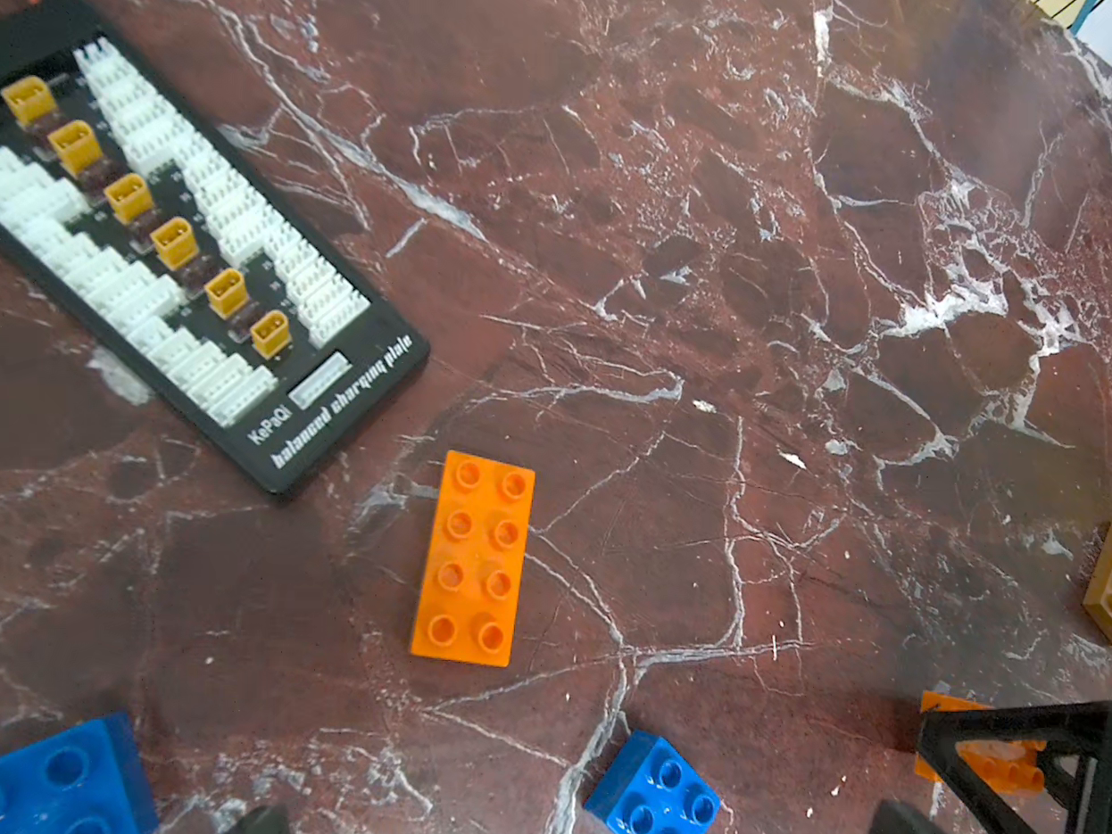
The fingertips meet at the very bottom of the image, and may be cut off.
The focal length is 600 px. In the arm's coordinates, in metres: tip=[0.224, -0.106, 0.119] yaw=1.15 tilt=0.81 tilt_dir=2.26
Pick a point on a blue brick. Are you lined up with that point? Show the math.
Blue brick: at (43, 816)
Spot straight below the gripper: (433, 738)
Error right in the image ~ -0.093 m
Error up in the image ~ -0.008 m
Image right, in the arm's axes = (cos(yaw), sin(yaw)) = (cos(1.15), sin(1.15)) = (0.408, 0.913)
Image up, in the arm's axes = (-sin(yaw), cos(yaw)) = (-0.913, 0.408)
Move = error right * image right + error up * image up = -0.093 * (0.408, 0.913) + (-0.008) * (-0.913, 0.408) = (-0.031, -0.088) m
Target = tip + move = (0.224, -0.106) + (-0.031, -0.088) = (0.193, -0.194) m
Distance to move = sqrt((-0.031)**2 + (-0.088)**2) = 0.093 m
Lined up (within 0.02 m)? 0.093 >= 0.02, so no
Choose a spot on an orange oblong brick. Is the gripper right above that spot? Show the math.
Orange oblong brick: at (473, 560)
Spot straight below the gripper: (433, 738)
Error right in the image ~ 0.008 m
Error up in the image ~ 0.053 m
Image right, in the arm's axes = (cos(yaw), sin(yaw)) = (cos(1.15), sin(1.15)) = (0.408, 0.913)
Image up, in the arm's axes = (-sin(yaw), cos(yaw)) = (-0.913, 0.408)
Move = error right * image right + error up * image up = 0.008 * (0.408, 0.913) + 0.053 * (-0.913, 0.408) = (-0.045, 0.029) m
Target = tip + move = (0.224, -0.106) + (-0.045, 0.029) = (0.179, -0.077) m
Distance to move = sqrt((-0.045)**2 + 0.029**2) = 0.054 m
Lined up (within 0.02 m)? 0.054 >= 0.02, so no
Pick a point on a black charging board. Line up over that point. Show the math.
Black charging board: at (132, 243)
Spot straight below the gripper: (433, 738)
Error right in the image ~ -0.095 m
Error up in the image ~ 0.133 m
Image right, in the arm's axes = (cos(yaw), sin(yaw)) = (cos(1.15), sin(1.15)) = (0.408, 0.913)
Image up, in the arm's axes = (-sin(yaw), cos(yaw)) = (-0.913, 0.408)
Move = error right * image right + error up * image up = -0.095 * (0.408, 0.913) + 0.133 * (-0.913, 0.408) = (-0.160, -0.032) m
Target = tip + move = (0.224, -0.106) + (-0.160, -0.032) = (0.064, -0.138) m
Distance to move = sqrt((-0.160)**2 + (-0.032)**2) = 0.163 m
Lined up before moving (within 0.02 m)? 0.163 >= 0.02, so no
